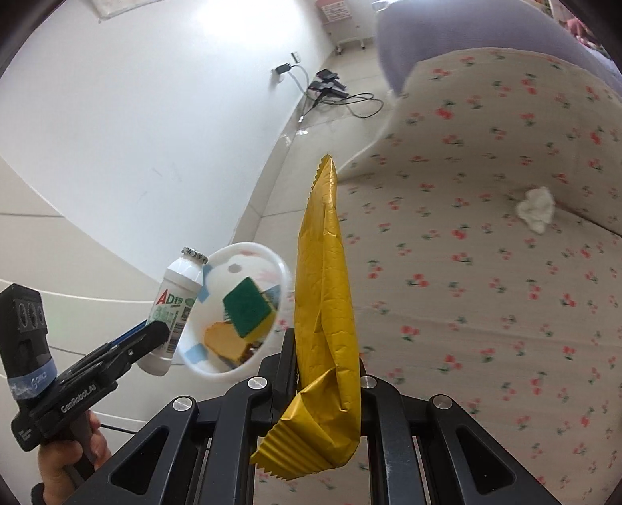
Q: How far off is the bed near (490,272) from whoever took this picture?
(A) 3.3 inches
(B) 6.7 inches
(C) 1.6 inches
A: (B) 6.7 inches
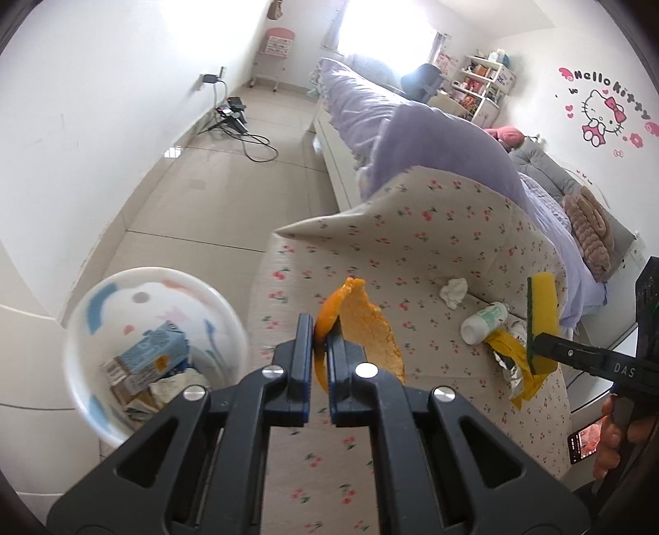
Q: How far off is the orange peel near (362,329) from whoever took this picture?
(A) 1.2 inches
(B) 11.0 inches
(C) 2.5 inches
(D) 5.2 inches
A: (D) 5.2 inches
